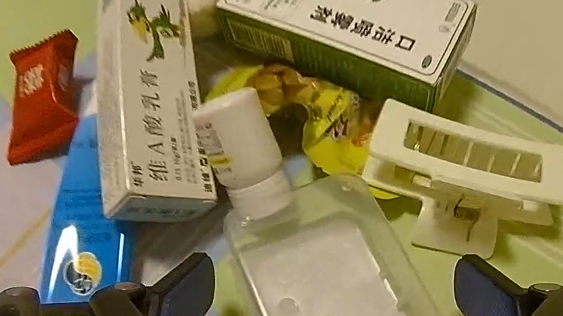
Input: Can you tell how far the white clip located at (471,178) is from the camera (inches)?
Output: 7.5 in
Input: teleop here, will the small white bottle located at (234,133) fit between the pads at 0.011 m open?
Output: no
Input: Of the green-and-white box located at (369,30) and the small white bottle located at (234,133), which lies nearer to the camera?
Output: the small white bottle
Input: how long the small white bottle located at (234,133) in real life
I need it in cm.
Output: 5.0 cm
